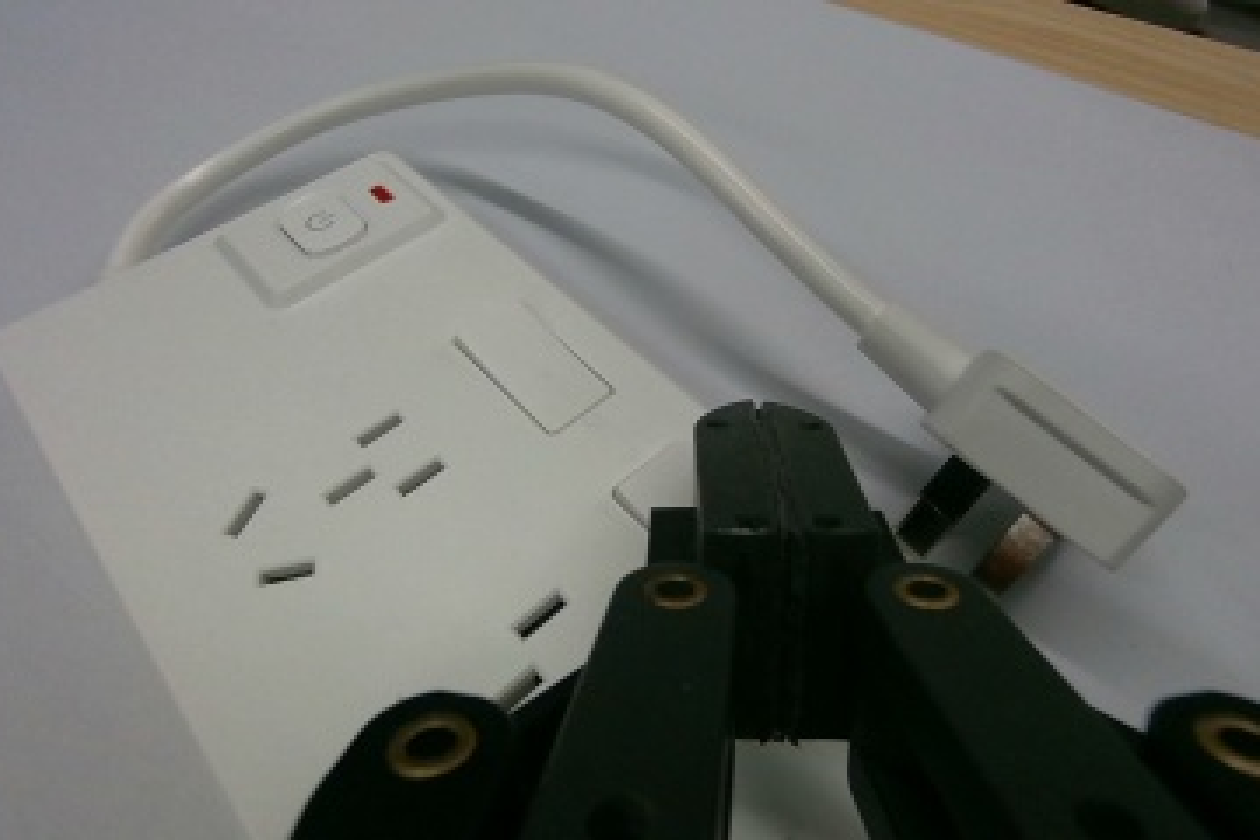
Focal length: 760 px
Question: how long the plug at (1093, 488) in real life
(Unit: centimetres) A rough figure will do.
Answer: 5 cm.

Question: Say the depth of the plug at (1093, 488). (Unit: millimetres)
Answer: 109 mm.

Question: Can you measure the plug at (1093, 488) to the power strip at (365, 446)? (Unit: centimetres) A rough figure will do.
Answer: 11 cm.

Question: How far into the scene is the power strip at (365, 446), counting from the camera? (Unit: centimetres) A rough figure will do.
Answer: 12 cm.

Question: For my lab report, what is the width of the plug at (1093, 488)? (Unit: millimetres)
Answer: 16 mm.

